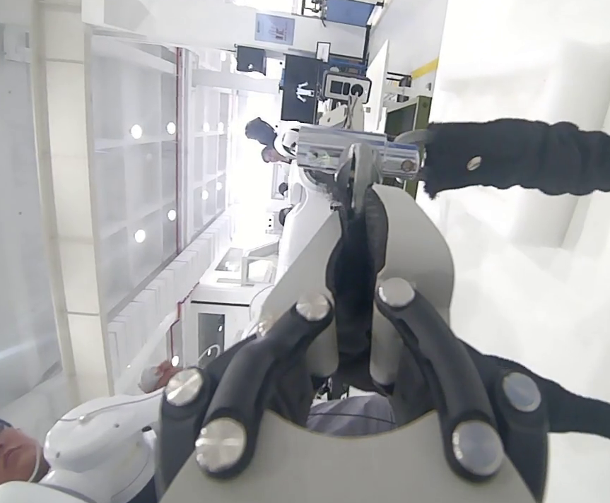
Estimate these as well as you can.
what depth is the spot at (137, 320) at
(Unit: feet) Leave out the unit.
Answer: 16.9
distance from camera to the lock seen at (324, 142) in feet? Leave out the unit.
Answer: 0.4
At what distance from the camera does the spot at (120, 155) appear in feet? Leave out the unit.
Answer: 15.3
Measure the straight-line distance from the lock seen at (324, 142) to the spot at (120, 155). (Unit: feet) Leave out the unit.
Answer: 17.4
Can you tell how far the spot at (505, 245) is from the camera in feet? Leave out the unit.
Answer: 1.1
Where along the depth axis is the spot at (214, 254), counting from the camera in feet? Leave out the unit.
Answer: 21.8
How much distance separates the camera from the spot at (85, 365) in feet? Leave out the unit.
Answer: 14.0
